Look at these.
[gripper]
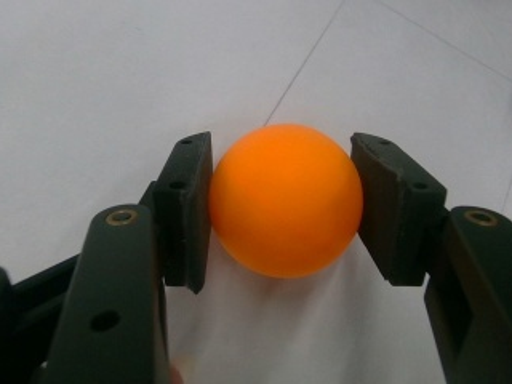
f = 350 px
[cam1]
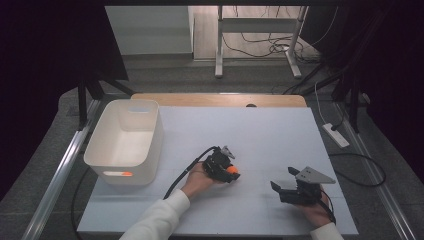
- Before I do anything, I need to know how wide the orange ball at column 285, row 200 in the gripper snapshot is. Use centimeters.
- 3.4 cm
